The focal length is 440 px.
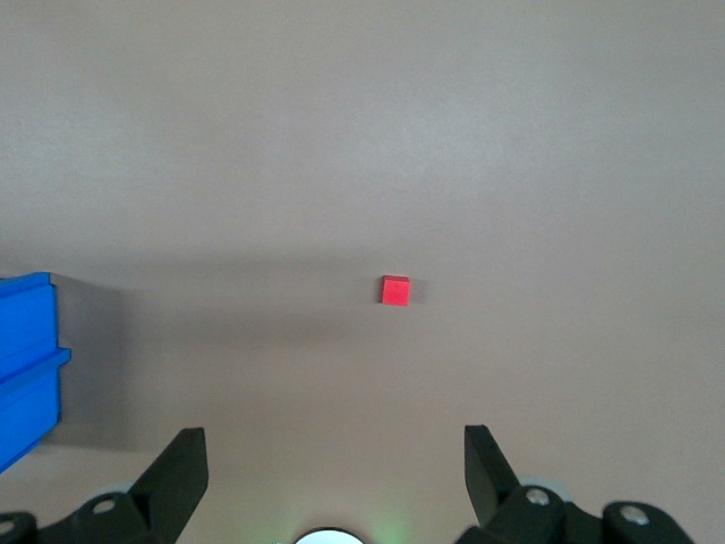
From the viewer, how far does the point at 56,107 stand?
1.944 ft

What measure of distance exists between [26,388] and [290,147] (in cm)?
48.1

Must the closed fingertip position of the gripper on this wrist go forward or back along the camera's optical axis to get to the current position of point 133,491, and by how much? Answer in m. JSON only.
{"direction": "back", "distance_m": 0.046}

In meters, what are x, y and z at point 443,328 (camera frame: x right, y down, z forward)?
(0.116, 0.080, 0.647)

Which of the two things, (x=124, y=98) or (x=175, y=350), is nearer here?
(x=124, y=98)

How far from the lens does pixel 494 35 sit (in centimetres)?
57.0

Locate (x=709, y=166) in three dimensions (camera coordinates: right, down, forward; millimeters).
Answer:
(475, -149, 599)

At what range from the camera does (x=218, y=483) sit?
0.698 m

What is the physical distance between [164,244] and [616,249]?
0.647m

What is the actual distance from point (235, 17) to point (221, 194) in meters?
0.231

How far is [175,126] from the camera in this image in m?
0.596

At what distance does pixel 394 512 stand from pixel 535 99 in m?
0.658

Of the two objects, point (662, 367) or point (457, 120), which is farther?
point (662, 367)

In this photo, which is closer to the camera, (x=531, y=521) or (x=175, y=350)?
(x=531, y=521)

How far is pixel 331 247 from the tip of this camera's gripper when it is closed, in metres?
0.474

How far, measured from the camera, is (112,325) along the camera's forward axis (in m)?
0.650

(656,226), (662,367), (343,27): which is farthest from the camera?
(662,367)

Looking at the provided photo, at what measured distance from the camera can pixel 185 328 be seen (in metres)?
0.650

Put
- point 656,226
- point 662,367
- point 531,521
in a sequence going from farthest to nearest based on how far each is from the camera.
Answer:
point 662,367 > point 656,226 > point 531,521

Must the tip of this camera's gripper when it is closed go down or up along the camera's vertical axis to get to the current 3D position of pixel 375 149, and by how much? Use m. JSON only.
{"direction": "up", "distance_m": 0.231}

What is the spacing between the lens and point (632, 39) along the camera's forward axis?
0.569 m

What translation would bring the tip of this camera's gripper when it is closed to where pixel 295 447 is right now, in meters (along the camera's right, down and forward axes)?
(-0.099, 0.212, 0.521)

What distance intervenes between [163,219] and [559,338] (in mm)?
600

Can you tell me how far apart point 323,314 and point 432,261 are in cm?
17.6

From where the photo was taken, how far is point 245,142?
0.600m

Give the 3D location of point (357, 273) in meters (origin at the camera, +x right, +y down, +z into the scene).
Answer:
(-0.011, 0.000, 0.633)

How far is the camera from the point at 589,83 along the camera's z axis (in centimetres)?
58.0
